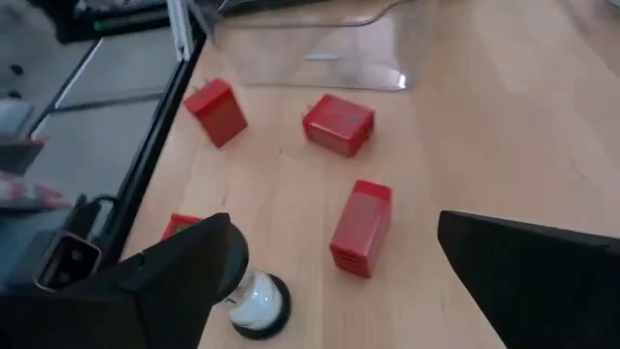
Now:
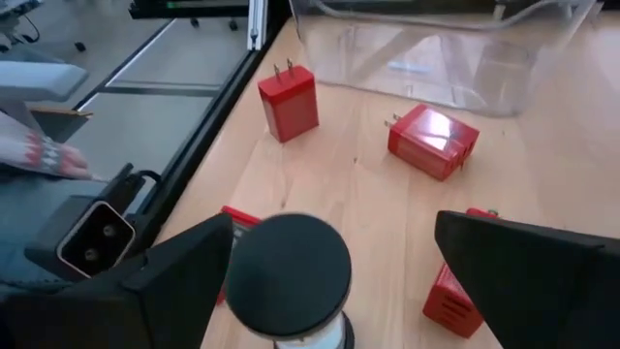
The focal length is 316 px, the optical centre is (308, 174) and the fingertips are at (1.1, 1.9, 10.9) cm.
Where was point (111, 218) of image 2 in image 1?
[76, 245]
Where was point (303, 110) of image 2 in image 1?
[230, 116]
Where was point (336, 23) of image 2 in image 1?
[245, 33]
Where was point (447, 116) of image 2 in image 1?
[347, 101]
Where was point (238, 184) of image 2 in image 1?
[185, 192]
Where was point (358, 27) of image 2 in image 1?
[265, 34]
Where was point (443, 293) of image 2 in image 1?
[338, 249]
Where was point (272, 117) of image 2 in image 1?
[204, 129]
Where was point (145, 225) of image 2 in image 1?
[110, 242]
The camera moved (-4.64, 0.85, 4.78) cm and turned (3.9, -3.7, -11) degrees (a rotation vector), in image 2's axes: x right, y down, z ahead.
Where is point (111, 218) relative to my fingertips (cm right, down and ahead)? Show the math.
Match in image 1: (76, 245)
Lens distortion: small, but the parallax is too slight for a reliable depth
Estimated depth ≈ 21.5 cm
Right of the camera = (x − centre x) × depth / focal length = (111 − 308) × 21.5 / 316 = -13.4 cm
Down from the camera = (y − centre y) × depth / focal length = (218 − 174) × 21.5 / 316 = 3.0 cm
From the fingertips = (right, down, depth) − fingertips = (-13.4, 3.0, 21.5) − (1.1, 1.9, 10.9) = (-14.5, 1.1, 10.6) cm
Would closing now pinch that exact spot? no
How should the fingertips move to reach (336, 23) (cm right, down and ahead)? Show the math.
Match in image 1: (245, 33)
Lens distortion: small
Without the rotation = (245, 33) rotated by (-3.9, 3.7, 11) degrees = (292, 52)
Disparity in x = 292 − 336 = -44 px
Pixels from centre = 292 − 308 = -16 px
Depth = (focal length × move right − pixels from centre × move ahead) / disparity = (316 × (-4.64) − (-16) × 4.78) / (-44) = (-1466.24 − (-76.48)) / (-44) = -1389.76 / (-44) = 31.6 cm
Right of the camera = (x − centre x) × depth / focal length = (336 − 308) × 31.6 / 316 = 2.8 cm
Down from the camera = (y − centre y) × depth / focal length = (23 − 174) × 31.6 / 316 = -15.1 cm
From the fingertips = (right, down, depth) − fingertips = (2.8, -15.1, 31.6) − (1.1, 1.9, 10.9) = (1.7, -17.0, 20.7) cm
Would closing now pinch that exact spot? no
